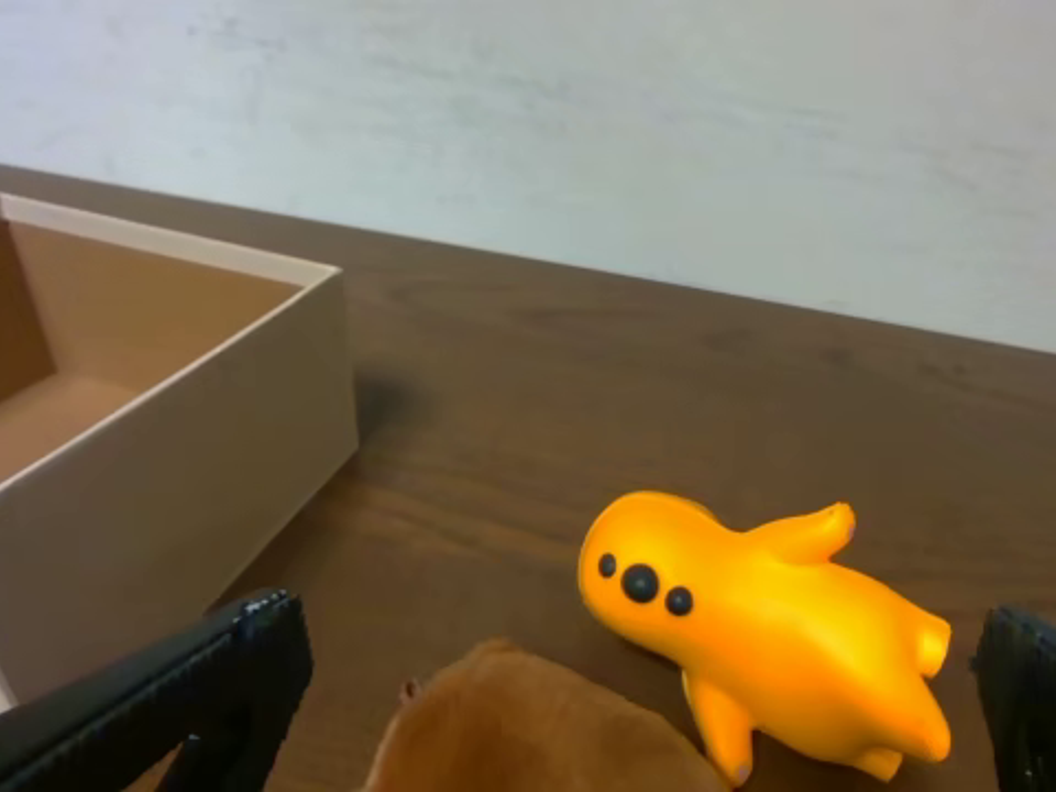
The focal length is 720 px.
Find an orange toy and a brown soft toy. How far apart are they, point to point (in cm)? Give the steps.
Orange toy: at (801, 645), depth ≈ 23.5 cm
Brown soft toy: at (513, 727), depth ≈ 19.4 cm
Gap across the image ≈ 8.9 cm
Depth gap = 23.5 - 19.4 = 4.1 cm
Total distance = sqrt(gap across the image^2 + depth gap^2) = sqrt(8.9^2 + 4.1^2) = 9.8 cm
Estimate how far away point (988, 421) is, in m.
0.49
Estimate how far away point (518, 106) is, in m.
0.56
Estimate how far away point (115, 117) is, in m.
0.61
